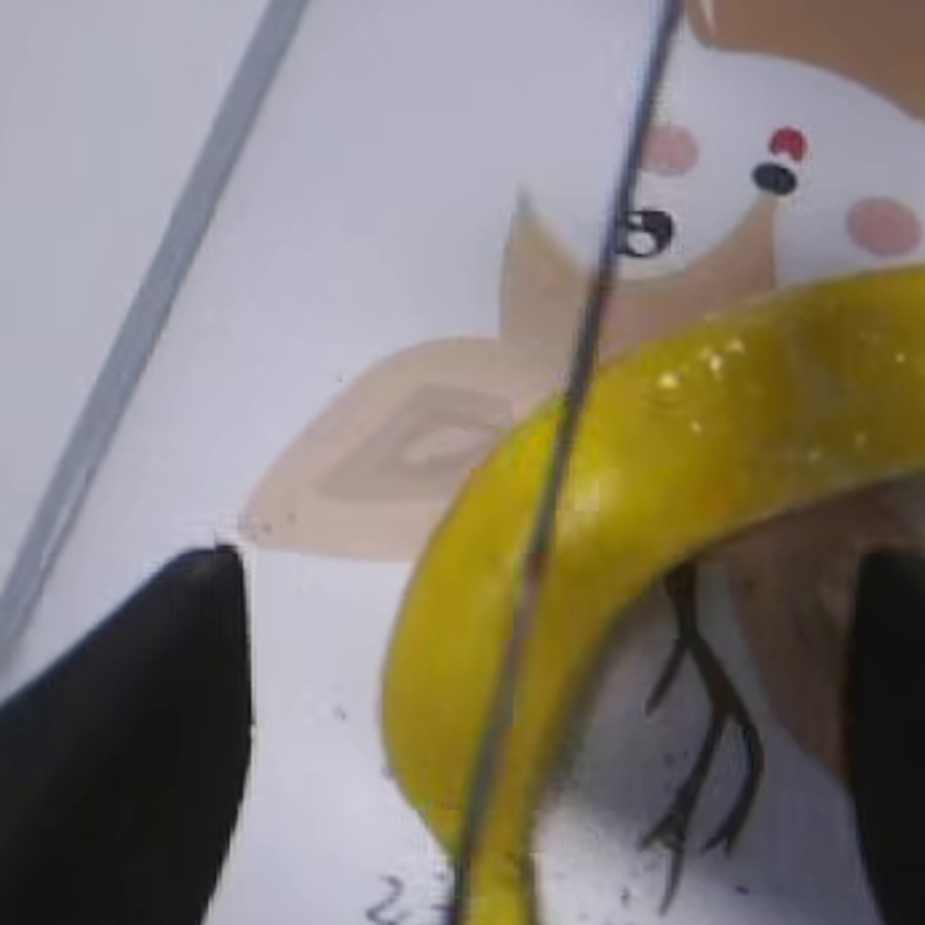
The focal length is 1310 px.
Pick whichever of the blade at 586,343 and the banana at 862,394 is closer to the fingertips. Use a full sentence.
Out of the blade at 586,343 and the banana at 862,394, the TCP is closer to the banana.
